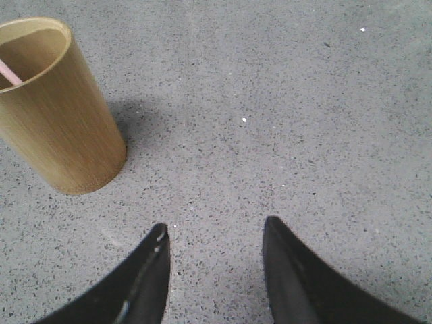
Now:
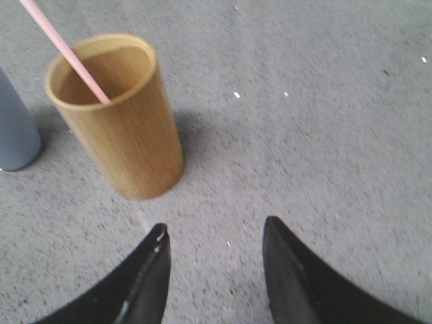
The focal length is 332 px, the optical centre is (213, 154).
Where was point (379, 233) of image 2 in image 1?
[325, 200]
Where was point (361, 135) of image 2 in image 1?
[304, 106]
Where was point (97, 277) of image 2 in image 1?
[36, 278]
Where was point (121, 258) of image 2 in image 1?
[62, 255]
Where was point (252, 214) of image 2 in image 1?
[199, 194]
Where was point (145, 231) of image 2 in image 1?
[86, 225]
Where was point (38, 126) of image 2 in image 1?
out of view
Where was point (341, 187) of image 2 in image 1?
[287, 158]
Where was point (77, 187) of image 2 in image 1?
[12, 187]
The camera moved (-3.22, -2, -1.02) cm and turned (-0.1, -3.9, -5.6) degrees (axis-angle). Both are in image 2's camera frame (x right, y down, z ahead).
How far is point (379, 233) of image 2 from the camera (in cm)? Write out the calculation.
Match in image 1: (325, 200)
Lens distortion: small
With the camera's turn undone = (325, 200) rotated by (0.1, 3.9, 5.6) degrees = (346, 213)
Disparity in x = 346 - 379 = -33 px
Pixels from centre = 346 - 213 = 133 px
Depth = (focal length * move right - pixels from centre * move ahead) / disparity = (332 * (-3.22) - 133 * (-1.02)) / (-33) = (-1069.04 - (-135.66)) / (-33) = -933.38 / (-33) = 28.3 cm
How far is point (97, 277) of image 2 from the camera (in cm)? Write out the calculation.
Match in image 1: (36, 278)
Lens distortion: small
With the camera's turn undone = (36, 278) rotated by (0.1, 3.9, 5.6) degrees = (53, 257)
Disparity in x = 53 - 97 = -44 px
Pixels from centre = 53 - 213 = -160 px
Depth = (focal length * move right - pixels from centre * move ahead) / disparity = (332 * (-3.22) - (-160) * (-1.02)) / (-44) = (-1069.04 - 163.2) / (-44) = -1232.24 / (-44) = 28.0 cm
